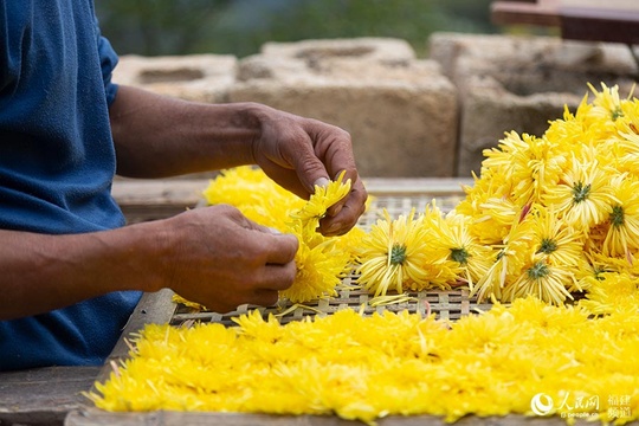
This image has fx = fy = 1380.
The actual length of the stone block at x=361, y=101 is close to 36 cm.
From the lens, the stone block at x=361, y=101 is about 218 cm away.
